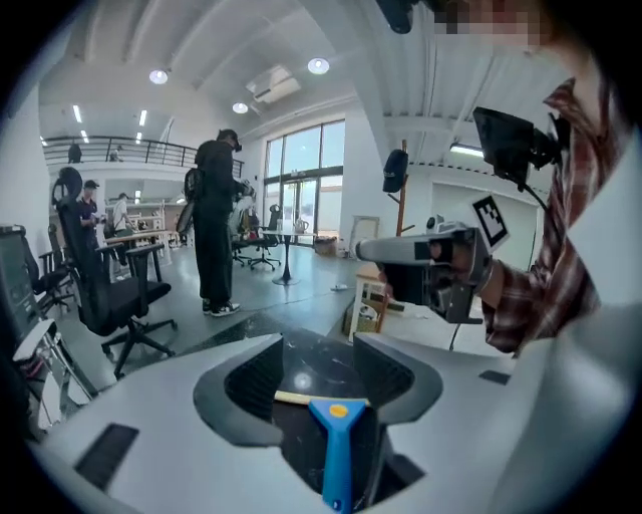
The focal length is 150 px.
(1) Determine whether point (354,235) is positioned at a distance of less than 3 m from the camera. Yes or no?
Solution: no
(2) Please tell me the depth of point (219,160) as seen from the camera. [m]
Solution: 0.923 m
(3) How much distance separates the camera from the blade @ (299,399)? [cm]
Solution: 20.1 cm
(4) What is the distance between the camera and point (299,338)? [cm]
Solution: 36.9 cm
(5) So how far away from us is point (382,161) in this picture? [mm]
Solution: 2799 mm
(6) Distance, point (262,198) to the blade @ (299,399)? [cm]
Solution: 660.1 cm
